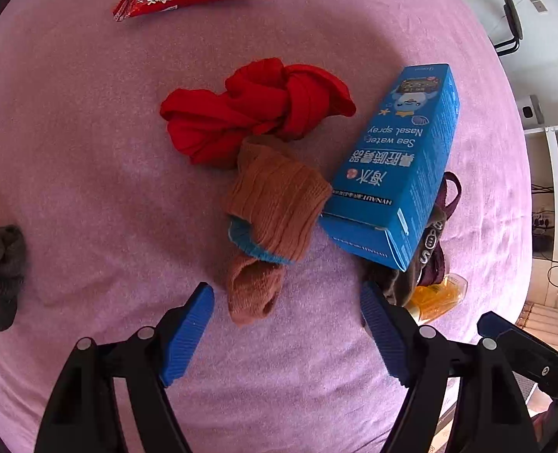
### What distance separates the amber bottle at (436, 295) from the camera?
6.4 inches

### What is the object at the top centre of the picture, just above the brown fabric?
A knotted red cloth item

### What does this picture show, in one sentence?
A robot gripper with blue-tipped fingers is over a pink cloth surface scattered with bundled fabric items, a blue box and an amber-coloured object.

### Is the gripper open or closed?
The gripper is open.

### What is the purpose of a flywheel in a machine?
A flywheel stores rotational energy and helps keep the machine's speed steady.

